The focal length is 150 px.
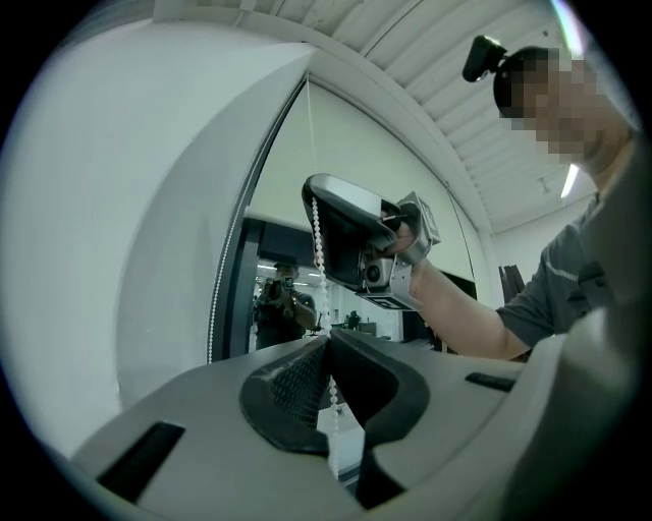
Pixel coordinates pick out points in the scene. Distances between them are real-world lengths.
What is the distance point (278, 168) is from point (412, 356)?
39.2 cm

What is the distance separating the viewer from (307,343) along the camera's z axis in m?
0.09

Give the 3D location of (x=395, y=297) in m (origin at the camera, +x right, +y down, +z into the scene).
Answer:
(0.083, 0.046, 0.174)

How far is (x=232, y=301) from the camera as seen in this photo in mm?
271

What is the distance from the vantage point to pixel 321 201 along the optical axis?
0.492ft

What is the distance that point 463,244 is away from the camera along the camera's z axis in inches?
40.15

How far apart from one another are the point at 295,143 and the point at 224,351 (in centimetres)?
52.5

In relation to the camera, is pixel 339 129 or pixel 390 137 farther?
pixel 390 137

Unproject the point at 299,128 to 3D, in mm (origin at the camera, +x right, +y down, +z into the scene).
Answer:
(-87, -413, 392)

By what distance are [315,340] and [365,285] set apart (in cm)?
11.7

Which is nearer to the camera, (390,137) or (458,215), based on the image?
(390,137)

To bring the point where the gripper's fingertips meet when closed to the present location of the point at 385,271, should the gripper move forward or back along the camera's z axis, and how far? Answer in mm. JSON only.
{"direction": "forward", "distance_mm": 60}

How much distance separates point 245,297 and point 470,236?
6.890ft

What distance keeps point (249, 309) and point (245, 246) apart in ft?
0.44

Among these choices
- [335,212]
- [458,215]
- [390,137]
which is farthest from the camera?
[458,215]

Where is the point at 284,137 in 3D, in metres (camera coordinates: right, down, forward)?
(-0.117, -0.338, 0.352)

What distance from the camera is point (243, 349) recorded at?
0.26 meters

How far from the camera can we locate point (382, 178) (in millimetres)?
549

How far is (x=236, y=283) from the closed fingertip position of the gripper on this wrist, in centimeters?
25.9

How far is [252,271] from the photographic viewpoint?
12.17 inches

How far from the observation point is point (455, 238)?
0.92 meters

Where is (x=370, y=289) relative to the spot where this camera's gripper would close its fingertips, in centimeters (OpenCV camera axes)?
(4.8, -1.5, 8.1)

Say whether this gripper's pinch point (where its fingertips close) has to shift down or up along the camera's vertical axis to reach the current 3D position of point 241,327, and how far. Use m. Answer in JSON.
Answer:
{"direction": "down", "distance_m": 0.081}

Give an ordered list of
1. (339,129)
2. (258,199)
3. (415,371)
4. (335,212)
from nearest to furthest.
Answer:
1. (415,371)
2. (335,212)
3. (258,199)
4. (339,129)

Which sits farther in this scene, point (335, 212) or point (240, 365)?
point (335, 212)

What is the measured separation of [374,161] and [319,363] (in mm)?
708

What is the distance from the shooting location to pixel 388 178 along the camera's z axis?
579mm
